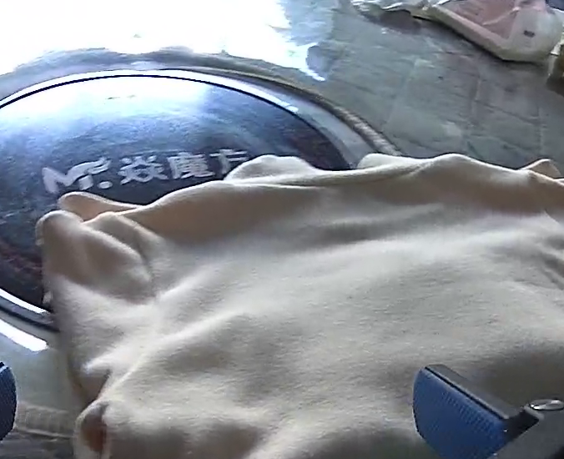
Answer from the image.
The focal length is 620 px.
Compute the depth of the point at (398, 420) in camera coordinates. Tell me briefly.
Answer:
The camera sees the point at (398, 420) at a depth of 192 millimeters.
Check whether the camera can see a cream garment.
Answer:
Yes.
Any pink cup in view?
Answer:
No.
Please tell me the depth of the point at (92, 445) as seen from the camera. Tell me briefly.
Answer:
Seen from the camera, the point at (92, 445) lies at a depth of 170 millimeters.
